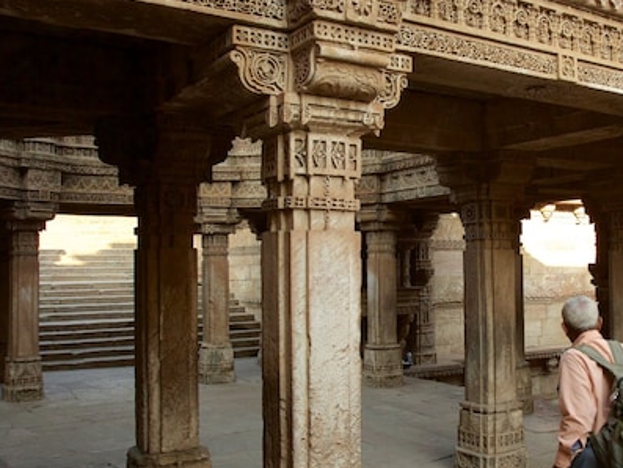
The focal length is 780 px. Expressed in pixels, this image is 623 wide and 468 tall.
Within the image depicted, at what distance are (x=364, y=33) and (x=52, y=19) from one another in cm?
139

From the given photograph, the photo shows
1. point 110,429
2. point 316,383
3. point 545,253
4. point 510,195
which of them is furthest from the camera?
point 545,253

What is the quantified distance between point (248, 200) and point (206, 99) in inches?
378

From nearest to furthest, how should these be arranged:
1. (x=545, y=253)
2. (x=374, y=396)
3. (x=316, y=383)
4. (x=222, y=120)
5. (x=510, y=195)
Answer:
(x=316, y=383)
(x=222, y=120)
(x=510, y=195)
(x=374, y=396)
(x=545, y=253)

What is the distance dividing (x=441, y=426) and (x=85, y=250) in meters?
15.5

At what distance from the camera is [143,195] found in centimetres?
601

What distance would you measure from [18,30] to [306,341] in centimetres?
310

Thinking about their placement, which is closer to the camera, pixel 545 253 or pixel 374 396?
pixel 374 396

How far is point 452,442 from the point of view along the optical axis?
9.15 m

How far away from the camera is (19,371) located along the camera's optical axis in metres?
13.0

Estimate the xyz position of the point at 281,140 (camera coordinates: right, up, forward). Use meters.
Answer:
(-0.12, 0.44, 3.93)

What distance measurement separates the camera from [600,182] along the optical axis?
359 inches

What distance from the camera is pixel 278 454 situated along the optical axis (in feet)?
12.6

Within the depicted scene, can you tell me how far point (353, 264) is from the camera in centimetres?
394

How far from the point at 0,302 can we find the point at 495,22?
12141mm

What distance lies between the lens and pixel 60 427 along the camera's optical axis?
10832 millimetres

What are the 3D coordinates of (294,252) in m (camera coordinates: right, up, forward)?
(-0.06, -0.09, 3.81)

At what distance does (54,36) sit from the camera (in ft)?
18.5

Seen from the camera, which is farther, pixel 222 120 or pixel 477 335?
pixel 477 335

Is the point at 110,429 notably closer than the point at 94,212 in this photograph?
Yes

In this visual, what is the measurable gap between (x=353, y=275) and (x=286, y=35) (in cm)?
121

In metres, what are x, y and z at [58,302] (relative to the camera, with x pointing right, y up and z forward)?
(-5.75, -1.67, 19.59)

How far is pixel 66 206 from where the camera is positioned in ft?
45.4
